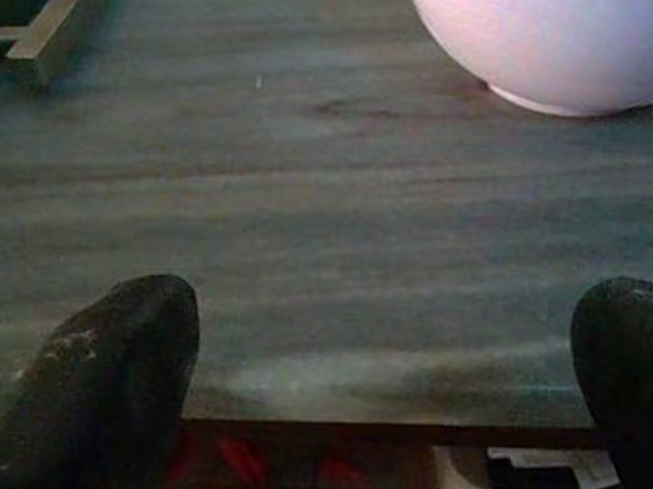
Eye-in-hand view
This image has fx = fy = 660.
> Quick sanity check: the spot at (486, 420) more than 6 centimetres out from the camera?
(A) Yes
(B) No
A
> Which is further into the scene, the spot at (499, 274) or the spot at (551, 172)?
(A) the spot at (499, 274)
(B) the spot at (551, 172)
B
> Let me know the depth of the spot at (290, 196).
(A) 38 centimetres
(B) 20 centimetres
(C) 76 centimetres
B
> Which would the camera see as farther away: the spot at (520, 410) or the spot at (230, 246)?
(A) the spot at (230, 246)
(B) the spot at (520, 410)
A
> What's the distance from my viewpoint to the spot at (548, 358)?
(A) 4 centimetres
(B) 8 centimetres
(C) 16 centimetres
C
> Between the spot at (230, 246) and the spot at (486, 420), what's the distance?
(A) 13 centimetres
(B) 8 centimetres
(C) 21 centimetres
B
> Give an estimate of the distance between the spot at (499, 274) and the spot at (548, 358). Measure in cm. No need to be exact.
3 centimetres.
